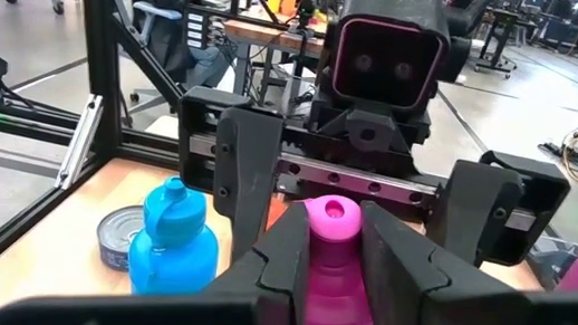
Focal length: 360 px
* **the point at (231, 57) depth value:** 202 cm
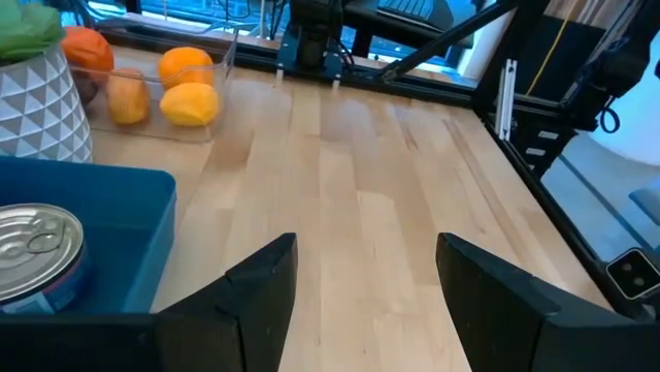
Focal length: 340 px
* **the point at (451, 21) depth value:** 93 cm
